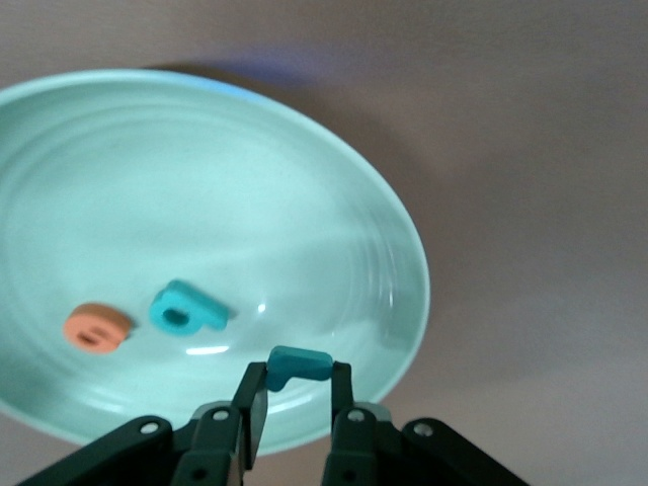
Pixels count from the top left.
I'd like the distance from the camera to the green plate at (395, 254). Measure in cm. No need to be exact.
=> 16 cm
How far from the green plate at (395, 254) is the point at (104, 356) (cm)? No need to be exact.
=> 15 cm
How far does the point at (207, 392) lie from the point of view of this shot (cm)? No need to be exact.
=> 21 cm
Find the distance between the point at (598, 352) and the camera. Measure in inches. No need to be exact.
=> 9 in
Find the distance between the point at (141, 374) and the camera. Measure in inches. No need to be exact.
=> 8 in
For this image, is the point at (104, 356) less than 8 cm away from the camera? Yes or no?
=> no
